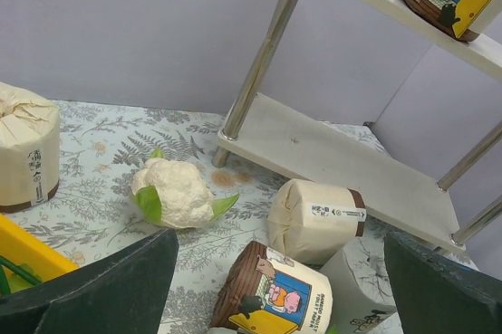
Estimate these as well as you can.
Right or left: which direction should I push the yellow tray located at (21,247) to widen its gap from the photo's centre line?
left
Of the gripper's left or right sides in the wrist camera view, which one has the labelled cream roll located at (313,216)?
right
